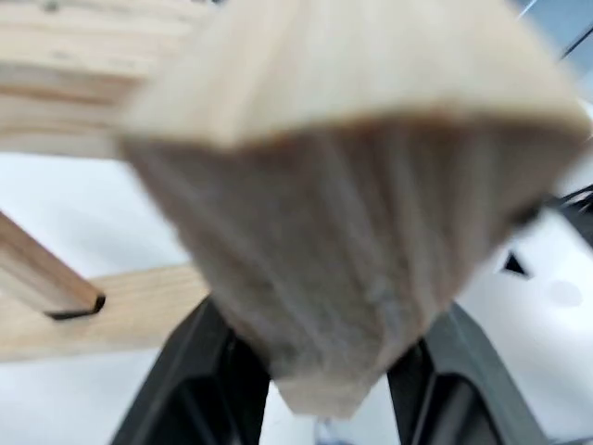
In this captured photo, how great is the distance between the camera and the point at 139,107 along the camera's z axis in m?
0.04

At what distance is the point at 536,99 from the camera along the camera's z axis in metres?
0.04

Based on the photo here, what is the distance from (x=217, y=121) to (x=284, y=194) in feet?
0.04

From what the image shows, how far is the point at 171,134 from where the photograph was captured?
36 mm

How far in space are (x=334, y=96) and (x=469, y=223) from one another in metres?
0.03

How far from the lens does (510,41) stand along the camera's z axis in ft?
0.13

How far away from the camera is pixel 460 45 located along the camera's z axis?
0.04 meters

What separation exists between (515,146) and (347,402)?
8.1cm

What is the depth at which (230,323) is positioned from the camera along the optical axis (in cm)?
5.9

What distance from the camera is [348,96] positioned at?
0.117ft

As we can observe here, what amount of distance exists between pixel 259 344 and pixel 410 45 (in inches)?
2.38

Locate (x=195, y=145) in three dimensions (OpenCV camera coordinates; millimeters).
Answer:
(-14, -12, 36)

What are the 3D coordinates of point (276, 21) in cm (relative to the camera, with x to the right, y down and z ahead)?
(-0.5, -3.4, 4.4)

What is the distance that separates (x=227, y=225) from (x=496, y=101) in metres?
0.04

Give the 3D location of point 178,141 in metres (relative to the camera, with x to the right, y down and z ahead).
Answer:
(-0.016, -0.012, 0.035)

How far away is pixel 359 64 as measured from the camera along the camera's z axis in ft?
0.12

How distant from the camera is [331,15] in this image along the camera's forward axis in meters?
0.04
